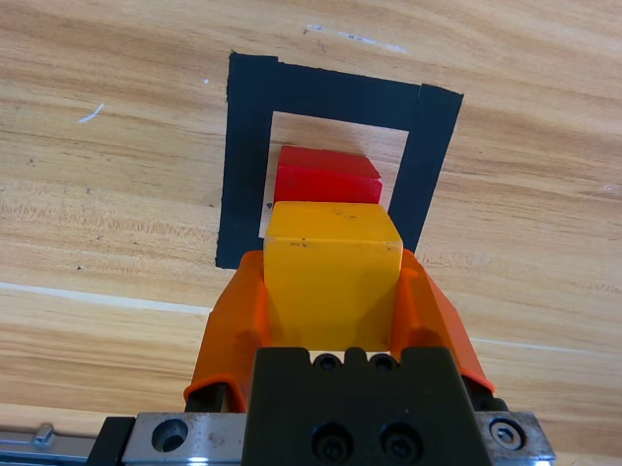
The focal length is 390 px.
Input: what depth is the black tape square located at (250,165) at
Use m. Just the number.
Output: 0.182
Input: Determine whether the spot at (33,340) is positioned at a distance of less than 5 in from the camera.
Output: No.
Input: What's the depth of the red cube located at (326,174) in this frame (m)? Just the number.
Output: 0.143
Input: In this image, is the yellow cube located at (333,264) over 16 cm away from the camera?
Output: No.
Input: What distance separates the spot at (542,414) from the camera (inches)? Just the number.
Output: 10.1
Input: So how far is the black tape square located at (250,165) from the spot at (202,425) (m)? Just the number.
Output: 0.129
